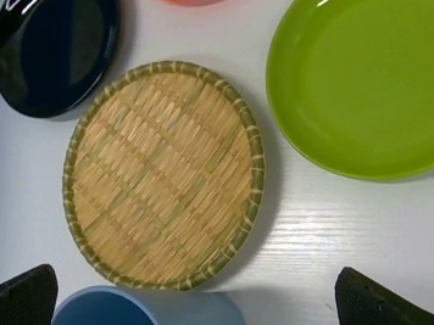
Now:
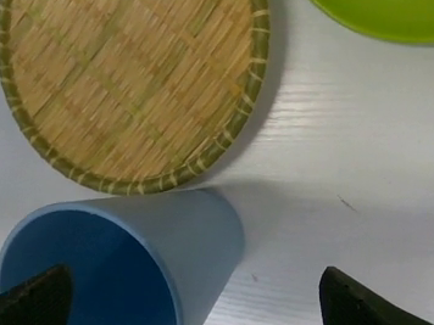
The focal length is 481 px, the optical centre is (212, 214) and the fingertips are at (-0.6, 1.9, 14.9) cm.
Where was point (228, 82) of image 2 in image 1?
[234, 207]
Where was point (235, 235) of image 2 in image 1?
out of view
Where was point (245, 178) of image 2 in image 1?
[249, 285]
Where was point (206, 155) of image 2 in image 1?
[215, 263]
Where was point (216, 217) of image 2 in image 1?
[222, 315]
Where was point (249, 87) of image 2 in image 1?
[249, 210]
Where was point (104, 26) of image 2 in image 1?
[144, 164]
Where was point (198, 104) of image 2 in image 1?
[211, 223]
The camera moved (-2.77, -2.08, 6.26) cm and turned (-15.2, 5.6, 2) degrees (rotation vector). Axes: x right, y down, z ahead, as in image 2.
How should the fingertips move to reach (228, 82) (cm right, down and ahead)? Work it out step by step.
In image 1: (234, 207)
Lens distortion: small
Corrected for the turn = (234, 207) rotated by (15.2, -5.6, -2) degrees = (184, 76)
Disparity in x = 184 - 228 = -44 px
Pixels from centre = 184 - 212 = -28 px
Depth = (focal length * move right - pixels from centre * move ahead) / disparity = (481 * (-2.77) - (-28) * 6.26) / (-44) = (-1332.37 - (-175.28)) / (-44) = -1157.09 / (-44) = 26.3 cm
Right of the camera = (x - centre x) * depth / focal length = (228 - 212) * 26.3 / 481 = 0.9 cm
Down from the camera = (y - centre y) * depth / focal length = (82 - 214) * 26.3 / 481 = -7.2 cm
Offset = (right, down, depth) - fingertips = (0.9, -7.2, 26.3) - (-0.6, 1.9, 14.9) = (1.5, -9.1, 11.4) cm
Between the fingers? no
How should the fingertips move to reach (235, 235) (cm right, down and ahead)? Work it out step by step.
In image 1: out of view, so can't triangulate
Depth ~ 27.5 cm
Right of the camera = (x - centre x) * depth / focal length = (235 - 212) * 27.5 / 481 = 1.3 cm
Down from the camera = (y - centre y) * depth / focal length = (235 - 214) * 27.5 / 481 = 1.2 cm
Offset = (right, down, depth) - fingertips = (1.3, 1.2, 27.5) - (-0.6, 1.9, 14.9) = (1.9, -0.7, 12.6) cm
Between the fingers? no
